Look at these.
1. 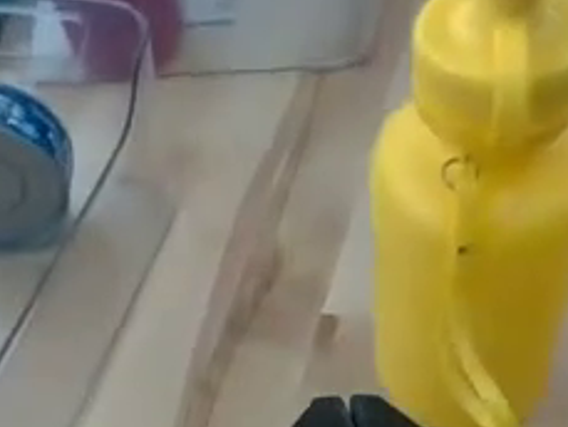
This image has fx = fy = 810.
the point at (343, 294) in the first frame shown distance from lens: 38 centimeters.
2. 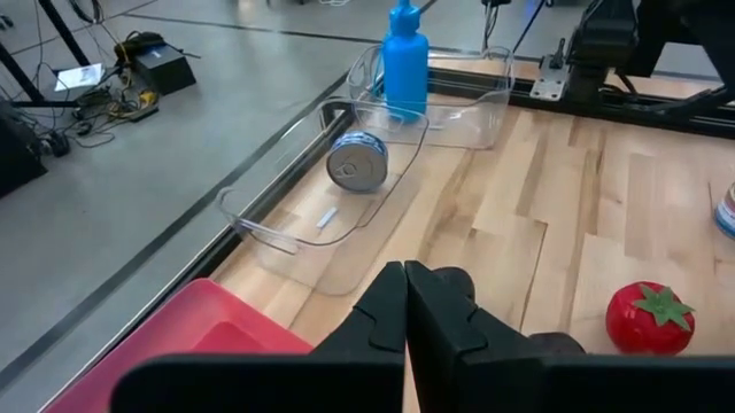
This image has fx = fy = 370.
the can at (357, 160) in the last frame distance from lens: 51 centimeters.
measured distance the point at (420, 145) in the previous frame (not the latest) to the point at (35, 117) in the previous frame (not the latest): 22 centimeters.
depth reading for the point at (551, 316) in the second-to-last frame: 26 centimeters.
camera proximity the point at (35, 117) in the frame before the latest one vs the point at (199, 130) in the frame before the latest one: The point at (35, 117) in the frame before the latest one.
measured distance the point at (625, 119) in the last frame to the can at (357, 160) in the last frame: 47 centimeters.
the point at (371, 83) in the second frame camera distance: 69 centimeters.
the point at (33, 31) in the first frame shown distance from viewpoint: 48 centimeters.
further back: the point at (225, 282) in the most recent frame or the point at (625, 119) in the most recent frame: The point at (625, 119) in the most recent frame.
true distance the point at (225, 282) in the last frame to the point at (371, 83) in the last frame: 44 centimeters.
